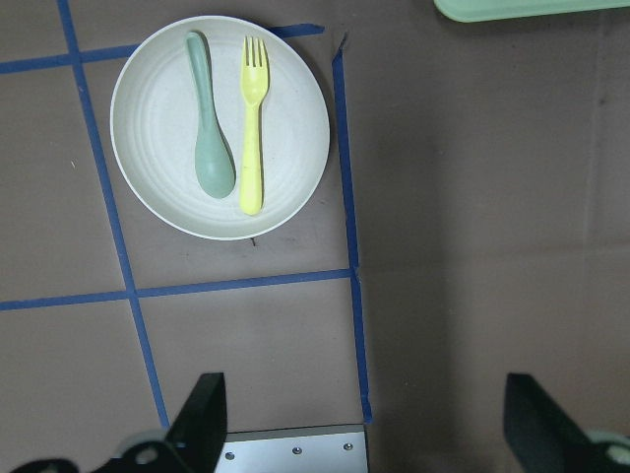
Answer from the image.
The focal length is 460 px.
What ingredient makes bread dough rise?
Yeast

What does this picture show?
It shows a view from above of a plate with two utensils on a surface divided by blue tape, with gripper fingers at the bottom edge.

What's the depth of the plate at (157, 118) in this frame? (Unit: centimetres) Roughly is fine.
44

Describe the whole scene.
A round, pale plate holding two utensils sits on a dull grey-brown surface marked with strips of blue tape. Part of a light green object shows at the top right edge. Dark gripper fingers reach in at the bottom corners, with a strip of metal with screws between them near the left one.

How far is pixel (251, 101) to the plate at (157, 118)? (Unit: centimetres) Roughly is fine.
9

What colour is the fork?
The fork is yellow.

